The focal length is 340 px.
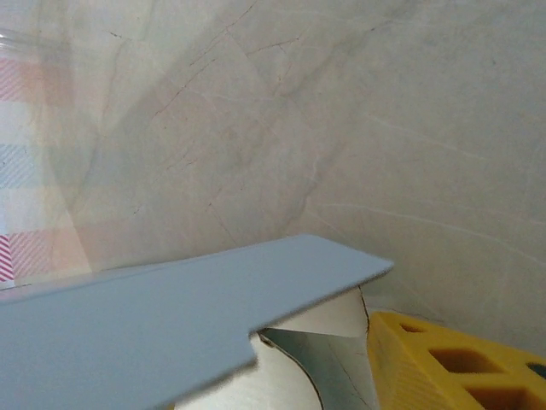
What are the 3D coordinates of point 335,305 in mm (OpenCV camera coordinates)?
(20, 30, 101)

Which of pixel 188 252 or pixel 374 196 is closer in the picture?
pixel 374 196

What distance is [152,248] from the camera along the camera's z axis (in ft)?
0.669

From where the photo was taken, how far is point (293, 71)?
118 millimetres

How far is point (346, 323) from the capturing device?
10.0cm

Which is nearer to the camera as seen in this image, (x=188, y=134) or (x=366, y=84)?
(x=366, y=84)

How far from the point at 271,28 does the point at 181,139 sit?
7.4 centimetres

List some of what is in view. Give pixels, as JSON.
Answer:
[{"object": "grey panel", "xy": [171, 320]}]

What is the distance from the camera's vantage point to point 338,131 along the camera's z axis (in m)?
0.108

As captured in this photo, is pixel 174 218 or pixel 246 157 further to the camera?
pixel 174 218

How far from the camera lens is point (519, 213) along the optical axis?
0.252 ft

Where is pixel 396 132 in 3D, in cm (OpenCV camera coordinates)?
(3.6, -2.1, 9.5)

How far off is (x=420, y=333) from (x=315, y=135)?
0.224 feet

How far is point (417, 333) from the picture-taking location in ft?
0.246

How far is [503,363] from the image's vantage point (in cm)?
6.3

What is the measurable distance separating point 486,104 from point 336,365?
0.093 metres

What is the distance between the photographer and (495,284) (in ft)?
0.267

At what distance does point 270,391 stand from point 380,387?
67 mm
